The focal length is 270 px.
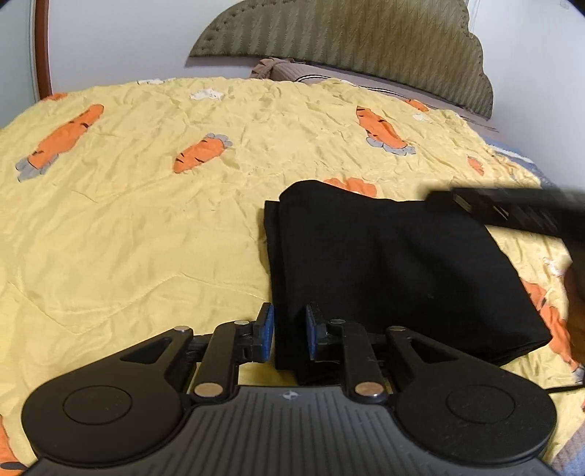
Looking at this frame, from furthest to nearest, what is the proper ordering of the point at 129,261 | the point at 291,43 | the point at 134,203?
the point at 291,43, the point at 134,203, the point at 129,261

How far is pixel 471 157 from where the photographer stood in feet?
1.76

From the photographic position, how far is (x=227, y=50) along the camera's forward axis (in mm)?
977

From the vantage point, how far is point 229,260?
218mm

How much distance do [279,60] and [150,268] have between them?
3.909ft

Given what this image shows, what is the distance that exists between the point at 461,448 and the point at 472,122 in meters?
1.65

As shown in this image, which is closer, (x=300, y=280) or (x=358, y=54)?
(x=300, y=280)

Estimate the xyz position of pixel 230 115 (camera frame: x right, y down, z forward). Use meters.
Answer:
(-0.096, -0.209, 0.403)

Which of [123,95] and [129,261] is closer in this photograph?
[129,261]

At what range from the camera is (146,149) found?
30.1 cm

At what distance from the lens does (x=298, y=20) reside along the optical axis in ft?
3.07

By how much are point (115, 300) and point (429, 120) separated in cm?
82.1

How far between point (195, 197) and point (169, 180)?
0.142 feet

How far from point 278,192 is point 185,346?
225 millimetres

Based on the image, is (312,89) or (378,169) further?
(312,89)

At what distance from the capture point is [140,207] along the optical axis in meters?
0.24

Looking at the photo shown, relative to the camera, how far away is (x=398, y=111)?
2.036ft

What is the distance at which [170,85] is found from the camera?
490mm

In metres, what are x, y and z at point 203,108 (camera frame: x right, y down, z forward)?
(-0.146, -0.230, 0.410)

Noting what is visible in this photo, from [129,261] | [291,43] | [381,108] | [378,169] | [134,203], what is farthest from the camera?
[291,43]

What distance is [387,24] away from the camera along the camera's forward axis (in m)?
1.00

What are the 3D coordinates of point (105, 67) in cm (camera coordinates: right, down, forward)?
(-87.2, -83.8, 87.4)

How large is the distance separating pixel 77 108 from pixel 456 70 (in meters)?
1.93
